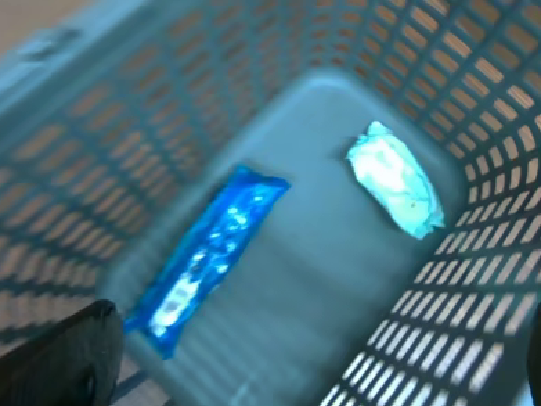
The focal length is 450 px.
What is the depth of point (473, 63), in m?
0.384
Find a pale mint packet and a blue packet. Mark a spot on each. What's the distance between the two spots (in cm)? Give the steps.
Pale mint packet: pixel (389, 172), depth ~ 45.3 cm
Blue packet: pixel (220, 234), depth ~ 41.4 cm
Offset in the image plane ~ 17.1 cm
Depth offset = 45.3 - 41.4 = 3.9 cm
Straight-line distance = sqrt(offset in the image plane**2 + depth offset**2) = sqrt(17.1**2 + 3.9**2) = 17.5 cm
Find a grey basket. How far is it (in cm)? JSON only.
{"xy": [299, 28], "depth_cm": 39.0}
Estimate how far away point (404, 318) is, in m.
0.393
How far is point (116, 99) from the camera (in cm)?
26.7
